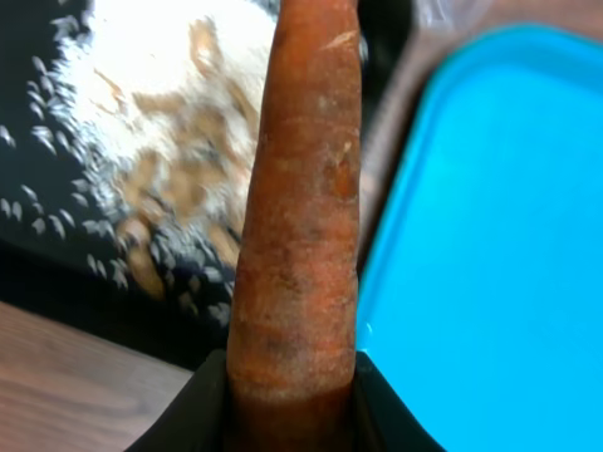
Quick check: how far is the surface at (131, 288) from the surface at (99, 166) in inches?
Answer:
2.5
What's the z-distance of the surface at (131, 288) from the camera in inches?
Answer:
8.2
Is the distance from the camera to the surface at (312, 207) greater than the distance to the surface at (401, 294)? Yes or no?
Answer:
no
Tell me how far into the scene the surface at (33, 136) sits, measured from the camera. (Unit: inches)
Answer:
7.7
